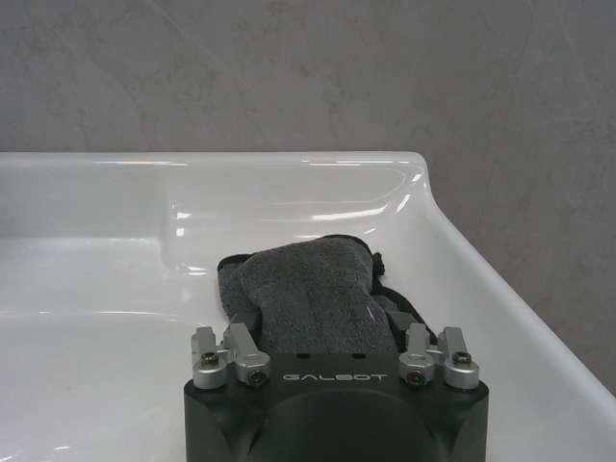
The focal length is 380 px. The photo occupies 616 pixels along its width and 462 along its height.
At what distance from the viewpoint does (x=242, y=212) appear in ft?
1.027

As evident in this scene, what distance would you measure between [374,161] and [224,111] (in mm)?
133

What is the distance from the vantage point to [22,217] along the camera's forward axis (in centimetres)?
31.0

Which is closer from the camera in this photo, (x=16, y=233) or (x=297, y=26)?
(x=297, y=26)

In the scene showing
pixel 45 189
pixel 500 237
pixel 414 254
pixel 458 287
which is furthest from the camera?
pixel 500 237

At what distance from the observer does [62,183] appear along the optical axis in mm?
304

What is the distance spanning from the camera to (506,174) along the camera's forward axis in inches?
14.15

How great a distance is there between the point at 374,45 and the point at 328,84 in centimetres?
4.6

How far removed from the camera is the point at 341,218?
1.043 ft

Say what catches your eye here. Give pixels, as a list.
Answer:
- towel (302, 295)

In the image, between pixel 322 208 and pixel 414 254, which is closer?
pixel 414 254

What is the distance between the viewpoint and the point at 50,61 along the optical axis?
0.282 metres

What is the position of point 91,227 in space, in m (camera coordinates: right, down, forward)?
(-0.179, -0.006, 0.317)

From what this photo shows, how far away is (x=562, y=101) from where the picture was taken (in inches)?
12.99

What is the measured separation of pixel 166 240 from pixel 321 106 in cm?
17.2

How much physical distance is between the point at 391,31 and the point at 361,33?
24 mm

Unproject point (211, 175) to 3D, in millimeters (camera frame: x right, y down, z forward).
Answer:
(-76, -49, 314)

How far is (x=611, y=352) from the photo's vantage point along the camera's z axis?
493 millimetres
